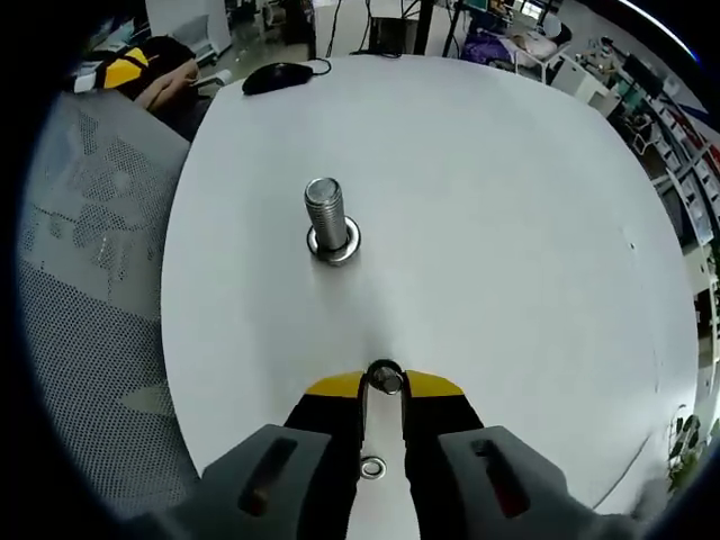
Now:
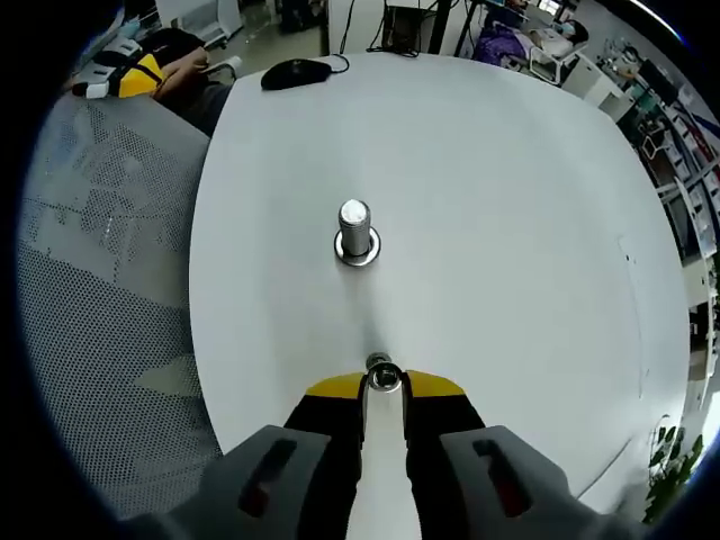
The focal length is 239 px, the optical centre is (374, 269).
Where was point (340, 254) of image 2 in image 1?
[314, 249]
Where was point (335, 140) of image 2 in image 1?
[315, 136]
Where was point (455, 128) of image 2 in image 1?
[439, 121]
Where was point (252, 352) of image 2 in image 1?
[225, 360]
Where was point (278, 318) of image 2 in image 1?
[251, 322]
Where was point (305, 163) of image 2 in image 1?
[284, 160]
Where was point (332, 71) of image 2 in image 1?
[313, 73]
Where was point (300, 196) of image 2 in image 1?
[278, 192]
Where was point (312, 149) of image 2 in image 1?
[291, 146]
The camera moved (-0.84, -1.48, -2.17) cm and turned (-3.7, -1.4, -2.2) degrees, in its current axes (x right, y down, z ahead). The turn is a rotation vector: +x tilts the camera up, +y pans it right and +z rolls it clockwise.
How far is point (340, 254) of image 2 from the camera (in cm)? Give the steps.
Same point in image 1: (314, 249)
Lens distortion: small
With the camera's turn undone = (314, 249) rotated by (3.7, 1.4, 2.2) degrees = (321, 231)
Shift in y = 231 - 254 = -23 px
Pixels from centre = 231 - 269 = -38 px
Depth = (focal length × move down - pixels from centre × move ahead) / shift = (239 × (-1.48) - (-38) × (-2.17)) / (-23) = (-353.72 - 82.46) / (-23) = -436.18 / (-23) = 19.0 cm
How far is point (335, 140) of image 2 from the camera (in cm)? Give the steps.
Same point in image 1: (315, 136)
Lens distortion: too large to triangulate
Estimated depth ≈ 23.4 cm
